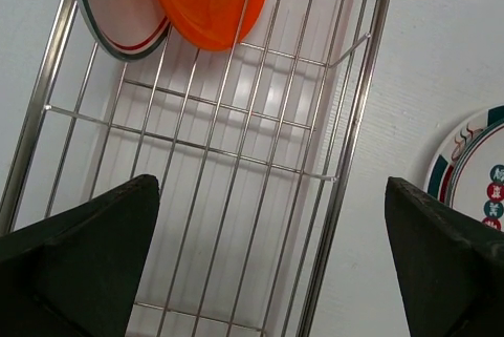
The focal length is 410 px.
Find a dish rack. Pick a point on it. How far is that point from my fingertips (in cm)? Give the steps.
Where the fingertips would meet: pixel (269, 185), depth ≈ 14.9 cm
Dish rack: pixel (244, 132), depth ≈ 35.8 cm
Forward = object depth − fingertip depth = 35.8 − 14.9 = 20.9 cm
Right of the fingertips ≈ -2.9 cm
Down from the fingertips ≈ -2.3 cm
Distance = √(forward² + right² + down²) = √(20.9² + (-2.9)² + (-2.3)²) = 21.2 cm
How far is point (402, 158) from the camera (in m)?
0.386
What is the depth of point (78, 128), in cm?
35.1
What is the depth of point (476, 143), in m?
0.377
